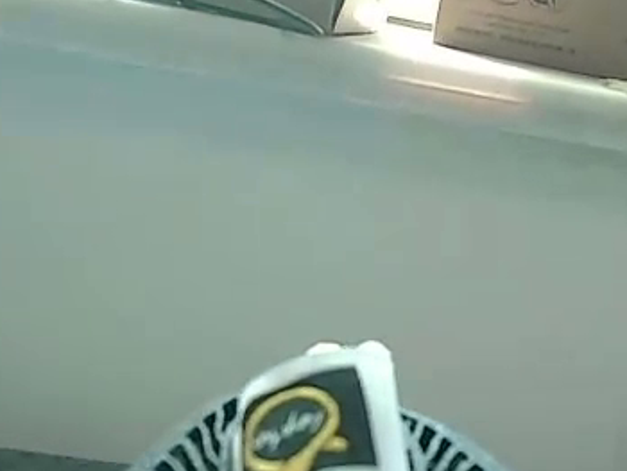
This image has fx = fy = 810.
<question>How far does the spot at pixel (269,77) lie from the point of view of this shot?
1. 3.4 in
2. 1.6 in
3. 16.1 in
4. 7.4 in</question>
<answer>3</answer>
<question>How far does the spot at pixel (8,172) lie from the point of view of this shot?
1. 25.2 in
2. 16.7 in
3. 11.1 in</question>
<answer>2</answer>
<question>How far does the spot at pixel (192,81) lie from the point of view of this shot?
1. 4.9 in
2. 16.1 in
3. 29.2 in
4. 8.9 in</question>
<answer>2</answer>
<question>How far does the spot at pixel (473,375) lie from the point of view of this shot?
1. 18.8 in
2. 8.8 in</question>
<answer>1</answer>
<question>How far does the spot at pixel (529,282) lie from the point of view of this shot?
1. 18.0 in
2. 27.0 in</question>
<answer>1</answer>
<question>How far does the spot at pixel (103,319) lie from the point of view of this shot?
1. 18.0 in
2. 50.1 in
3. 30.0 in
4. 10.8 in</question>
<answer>1</answer>
